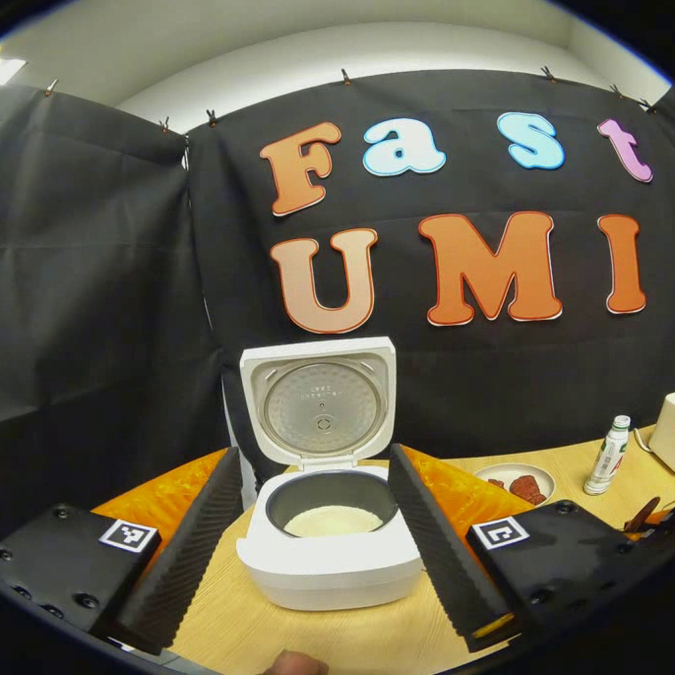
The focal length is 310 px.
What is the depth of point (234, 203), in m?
1.040
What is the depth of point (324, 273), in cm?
88.5
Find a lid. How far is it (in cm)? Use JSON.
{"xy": [321, 386], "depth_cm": 47.2}
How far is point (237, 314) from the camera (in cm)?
105.3
